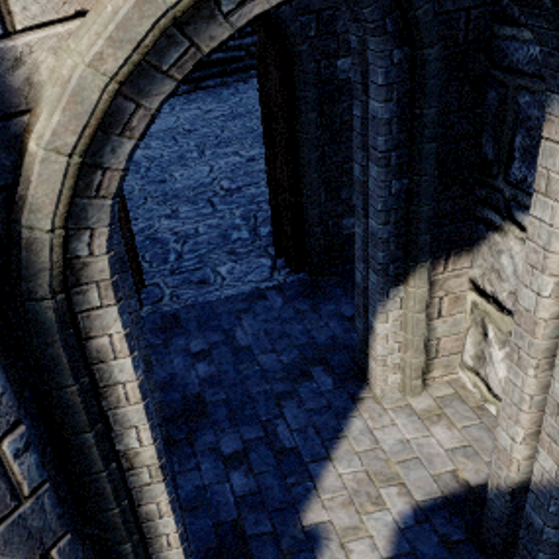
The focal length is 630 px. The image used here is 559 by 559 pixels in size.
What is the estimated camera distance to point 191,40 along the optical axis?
5.68 feet

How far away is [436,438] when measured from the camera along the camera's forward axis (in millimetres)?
4634

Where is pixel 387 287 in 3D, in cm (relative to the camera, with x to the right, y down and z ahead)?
(72, 9, 468)

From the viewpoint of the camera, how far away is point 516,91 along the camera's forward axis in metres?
4.02

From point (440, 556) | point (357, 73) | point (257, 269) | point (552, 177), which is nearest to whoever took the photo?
point (552, 177)

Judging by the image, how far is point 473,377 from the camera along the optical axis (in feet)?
16.5

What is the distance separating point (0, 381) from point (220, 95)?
14.4 metres

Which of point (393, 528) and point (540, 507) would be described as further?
point (393, 528)

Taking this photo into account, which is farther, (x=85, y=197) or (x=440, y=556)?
(x=440, y=556)

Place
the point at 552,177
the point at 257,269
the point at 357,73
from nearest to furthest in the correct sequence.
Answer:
the point at 552,177
the point at 357,73
the point at 257,269

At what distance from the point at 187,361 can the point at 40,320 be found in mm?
4034

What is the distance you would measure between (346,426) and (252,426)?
715 mm

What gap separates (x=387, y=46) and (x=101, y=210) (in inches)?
104

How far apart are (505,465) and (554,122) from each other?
1.72 metres

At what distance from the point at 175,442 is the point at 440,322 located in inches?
85.9

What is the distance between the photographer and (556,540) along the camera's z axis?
313 cm

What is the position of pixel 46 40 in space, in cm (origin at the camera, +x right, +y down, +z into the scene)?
(-60, -59, 163)

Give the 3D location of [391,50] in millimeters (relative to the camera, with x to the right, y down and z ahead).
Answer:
(577, -1241, 4000)

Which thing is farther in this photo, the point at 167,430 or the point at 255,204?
the point at 255,204

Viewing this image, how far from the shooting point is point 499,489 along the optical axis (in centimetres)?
354

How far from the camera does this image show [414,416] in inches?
191

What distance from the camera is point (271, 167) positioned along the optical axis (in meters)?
6.98

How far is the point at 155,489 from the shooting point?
234 cm
